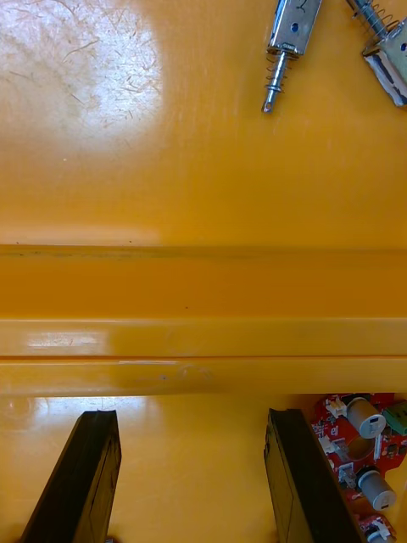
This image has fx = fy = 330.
the point at (79, 337) depth (centimeters): 10.8
the point at (363, 457) depth value (centimeters): 20.4
sensor-to-point at (32, 48) distance (centimeters): 13.6
